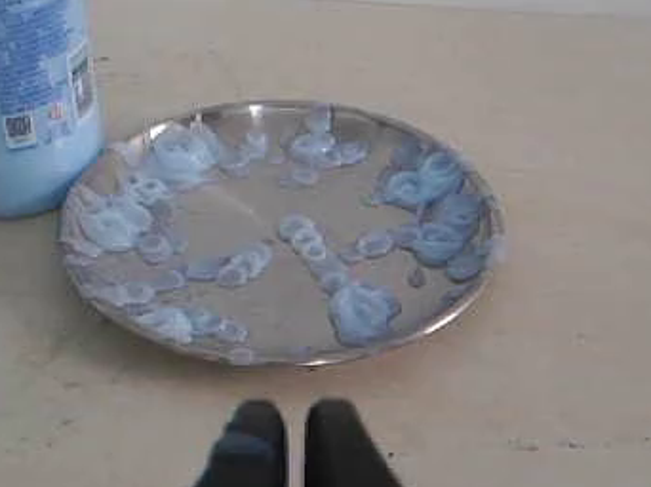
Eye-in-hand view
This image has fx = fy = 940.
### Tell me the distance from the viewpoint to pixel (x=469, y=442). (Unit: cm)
34.3 cm

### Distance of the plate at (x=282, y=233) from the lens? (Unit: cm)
44.4 cm

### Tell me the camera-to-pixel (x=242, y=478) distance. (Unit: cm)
9.4 cm

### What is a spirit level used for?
It is used to check whether a surface is perfectly horizontal or vertical.

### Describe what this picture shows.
A shiny metal plate smeared with a pale, wet-looking substance sits on a light surface beside a partly visible bottle, with two dark gripper fingers at the bottom edge.

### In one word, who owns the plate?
Unknown

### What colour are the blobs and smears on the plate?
Pale blue

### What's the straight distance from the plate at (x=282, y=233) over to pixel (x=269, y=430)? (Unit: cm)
33.8 cm

